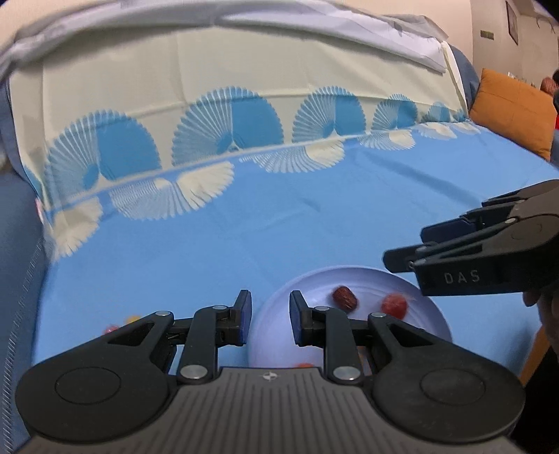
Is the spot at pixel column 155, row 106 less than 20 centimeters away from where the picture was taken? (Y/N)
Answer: N
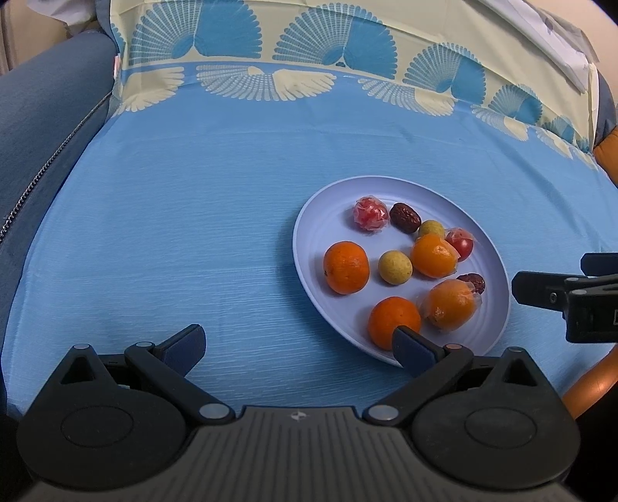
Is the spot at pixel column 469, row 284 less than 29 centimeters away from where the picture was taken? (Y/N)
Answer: Y
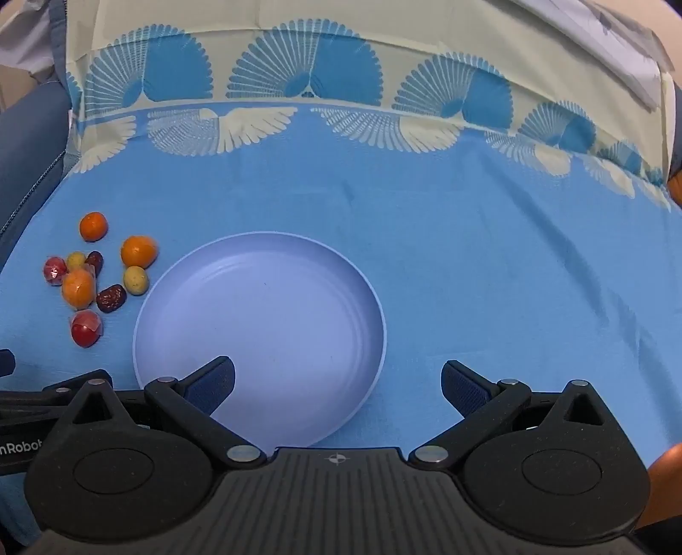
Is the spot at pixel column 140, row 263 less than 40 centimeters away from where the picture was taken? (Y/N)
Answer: Y
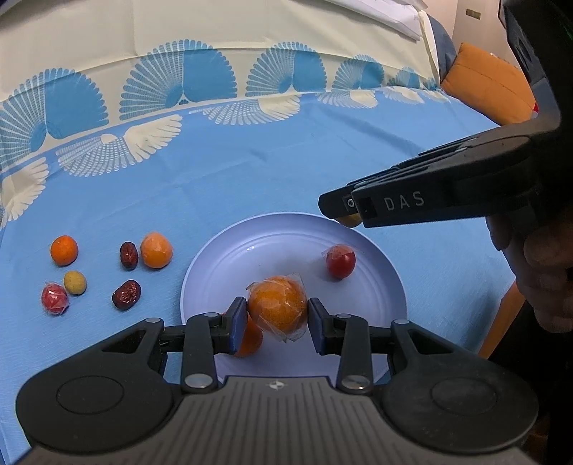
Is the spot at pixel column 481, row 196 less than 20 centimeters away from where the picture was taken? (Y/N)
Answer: Y
